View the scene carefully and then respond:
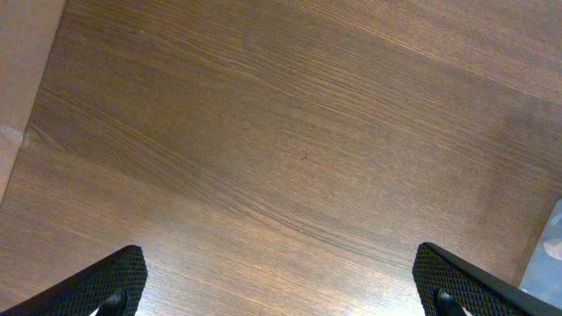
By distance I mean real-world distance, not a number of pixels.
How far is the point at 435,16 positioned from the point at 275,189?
0.988 feet

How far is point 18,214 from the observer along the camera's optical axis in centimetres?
37.7

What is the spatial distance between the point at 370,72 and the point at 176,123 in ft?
0.847

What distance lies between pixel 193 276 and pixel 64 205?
0.197 m

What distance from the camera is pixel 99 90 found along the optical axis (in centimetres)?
37.1

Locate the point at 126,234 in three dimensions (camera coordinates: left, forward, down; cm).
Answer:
(20.6, 37.5, 10.1)

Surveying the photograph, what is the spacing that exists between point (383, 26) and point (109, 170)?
0.401 meters

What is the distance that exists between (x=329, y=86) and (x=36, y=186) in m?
0.409

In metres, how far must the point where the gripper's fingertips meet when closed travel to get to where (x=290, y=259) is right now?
0.293

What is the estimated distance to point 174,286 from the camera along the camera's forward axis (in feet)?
1.232

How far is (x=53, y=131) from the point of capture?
14.69 inches

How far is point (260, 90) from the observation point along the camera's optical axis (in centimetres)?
36.6

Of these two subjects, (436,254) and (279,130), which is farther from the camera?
(279,130)

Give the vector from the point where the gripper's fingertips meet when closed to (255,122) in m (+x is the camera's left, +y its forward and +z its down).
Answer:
(0.033, 0.272, -0.081)

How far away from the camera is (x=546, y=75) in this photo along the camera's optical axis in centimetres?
35.8

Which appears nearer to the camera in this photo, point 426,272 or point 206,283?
point 426,272

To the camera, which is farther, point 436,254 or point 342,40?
point 342,40

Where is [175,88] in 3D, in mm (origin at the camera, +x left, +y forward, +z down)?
(139, 368, -92)

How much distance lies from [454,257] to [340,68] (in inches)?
12.57

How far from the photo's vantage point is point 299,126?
36.7cm

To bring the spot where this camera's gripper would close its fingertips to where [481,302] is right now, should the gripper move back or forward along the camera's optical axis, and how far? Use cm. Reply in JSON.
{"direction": "back", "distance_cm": 3.0}

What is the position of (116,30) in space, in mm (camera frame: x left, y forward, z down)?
(216, 368, -168)

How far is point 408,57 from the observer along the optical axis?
1.185 ft

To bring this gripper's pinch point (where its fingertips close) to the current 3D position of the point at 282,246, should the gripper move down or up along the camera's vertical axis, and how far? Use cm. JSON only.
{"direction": "down", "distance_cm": 8.0}

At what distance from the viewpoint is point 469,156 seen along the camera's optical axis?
36.3 centimetres
